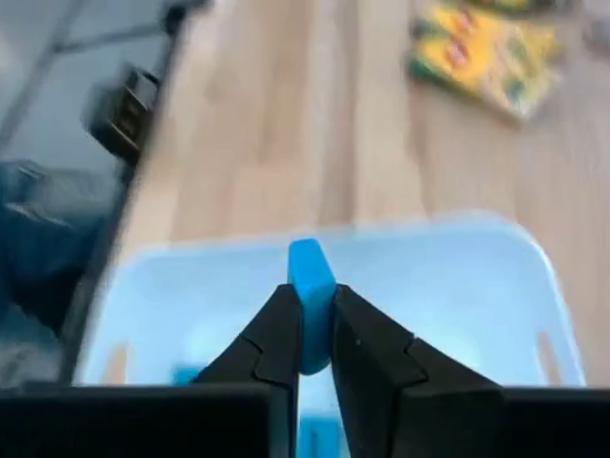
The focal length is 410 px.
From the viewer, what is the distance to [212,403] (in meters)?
0.034

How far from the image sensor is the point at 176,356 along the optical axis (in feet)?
0.806

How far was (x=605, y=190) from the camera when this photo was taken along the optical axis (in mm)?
242

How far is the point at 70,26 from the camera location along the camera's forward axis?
2.231 meters

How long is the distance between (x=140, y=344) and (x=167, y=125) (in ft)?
0.713

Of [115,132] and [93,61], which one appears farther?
[93,61]

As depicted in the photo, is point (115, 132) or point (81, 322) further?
point (115, 132)

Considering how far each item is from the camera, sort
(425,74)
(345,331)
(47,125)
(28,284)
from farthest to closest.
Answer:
(47,125) > (28,284) > (425,74) > (345,331)

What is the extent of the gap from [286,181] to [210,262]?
11.1 cm

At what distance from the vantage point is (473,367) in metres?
0.217

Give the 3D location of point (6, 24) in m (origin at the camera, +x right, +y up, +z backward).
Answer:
(-1.903, 1.305, -2.464)

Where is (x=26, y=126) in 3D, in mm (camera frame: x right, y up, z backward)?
(-1362, 501, -1895)

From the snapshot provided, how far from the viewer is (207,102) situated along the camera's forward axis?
0.363 meters

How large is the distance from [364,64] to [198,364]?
10.15 inches

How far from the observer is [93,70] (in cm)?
195.4

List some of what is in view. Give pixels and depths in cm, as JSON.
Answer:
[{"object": "light-blue block", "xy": [308, 283], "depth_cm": 9.8}, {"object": "white tray", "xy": [473, 272], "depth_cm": 21.1}]

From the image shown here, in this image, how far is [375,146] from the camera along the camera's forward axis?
295 millimetres

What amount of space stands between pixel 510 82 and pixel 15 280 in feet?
2.421
